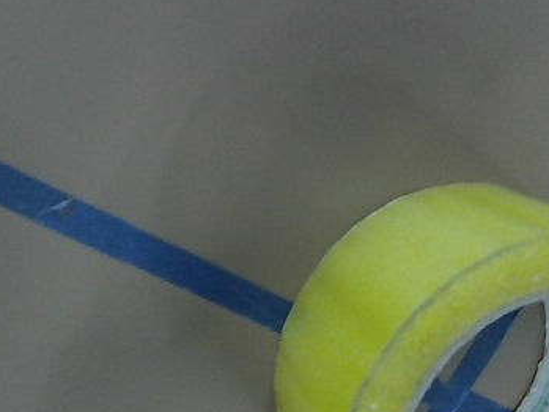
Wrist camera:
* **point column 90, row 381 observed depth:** 8.0 inches.
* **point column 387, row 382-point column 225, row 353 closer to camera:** Point column 387, row 382.
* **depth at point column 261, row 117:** 7.9 inches.
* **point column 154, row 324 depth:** 8.1 inches.
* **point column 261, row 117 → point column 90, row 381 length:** 3.5 inches.
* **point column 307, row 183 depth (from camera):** 8.3 inches.
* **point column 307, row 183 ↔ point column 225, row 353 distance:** 2.2 inches.
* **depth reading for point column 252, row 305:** 8.4 inches.
